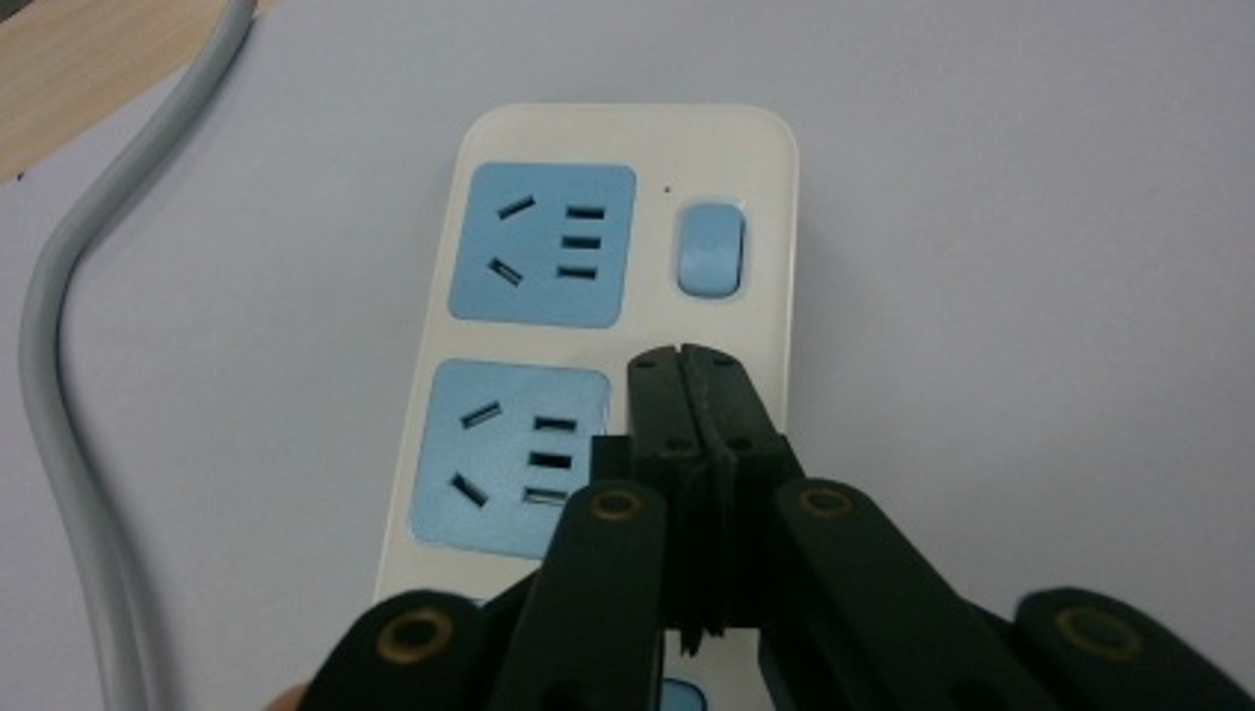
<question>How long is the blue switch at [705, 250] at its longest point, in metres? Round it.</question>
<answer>around 0.02 metres</answer>
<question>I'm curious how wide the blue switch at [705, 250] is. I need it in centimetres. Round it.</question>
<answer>It measures about 1 centimetre.</answer>
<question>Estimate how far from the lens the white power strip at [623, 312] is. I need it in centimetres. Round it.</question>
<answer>The white power strip at [623, 312] sits about 12 centimetres away.</answer>
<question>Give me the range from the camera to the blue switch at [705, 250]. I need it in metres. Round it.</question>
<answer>That's 0.12 metres.</answer>
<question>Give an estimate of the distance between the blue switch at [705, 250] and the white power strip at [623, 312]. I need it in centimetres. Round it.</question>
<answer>Around 2 centimetres.</answer>
